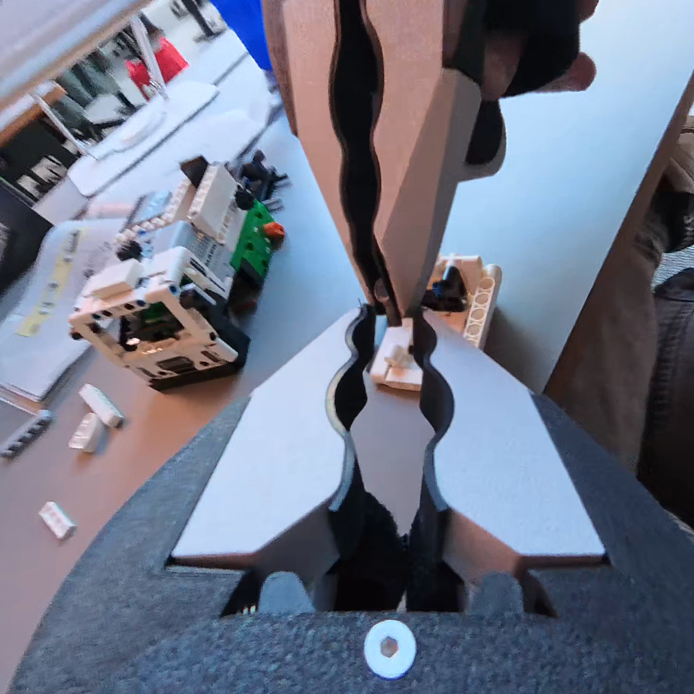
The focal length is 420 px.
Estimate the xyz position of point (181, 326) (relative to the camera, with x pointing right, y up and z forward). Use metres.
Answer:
(-0.091, 0.011, 0.251)

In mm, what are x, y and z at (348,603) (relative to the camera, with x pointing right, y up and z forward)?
(2, -94, 151)

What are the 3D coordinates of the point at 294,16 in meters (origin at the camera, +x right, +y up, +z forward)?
(-0.015, 0.102, 0.135)

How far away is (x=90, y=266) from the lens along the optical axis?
1.341ft

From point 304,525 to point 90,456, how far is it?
10.43 inches

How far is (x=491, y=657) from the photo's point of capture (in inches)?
1.82

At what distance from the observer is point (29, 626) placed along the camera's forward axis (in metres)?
0.23

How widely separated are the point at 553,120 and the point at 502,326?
15.9 centimetres

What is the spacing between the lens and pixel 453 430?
0.276ft

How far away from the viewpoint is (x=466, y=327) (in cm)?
17.2

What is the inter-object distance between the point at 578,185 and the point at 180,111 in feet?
1.87

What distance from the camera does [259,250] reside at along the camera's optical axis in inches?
11.84

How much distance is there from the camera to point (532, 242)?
20.9cm

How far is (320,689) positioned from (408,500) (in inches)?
5.00

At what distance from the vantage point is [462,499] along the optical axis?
7.0 cm

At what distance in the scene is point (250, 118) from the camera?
18.81 inches
